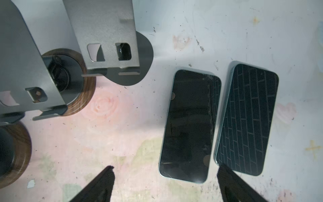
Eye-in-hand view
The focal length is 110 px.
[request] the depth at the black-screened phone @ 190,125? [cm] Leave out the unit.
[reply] 16.4
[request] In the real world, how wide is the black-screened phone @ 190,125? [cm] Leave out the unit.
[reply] 7.0
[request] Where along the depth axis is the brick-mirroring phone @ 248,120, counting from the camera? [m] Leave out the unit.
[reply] 0.167
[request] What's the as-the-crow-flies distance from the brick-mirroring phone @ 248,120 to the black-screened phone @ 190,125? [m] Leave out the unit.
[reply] 0.085
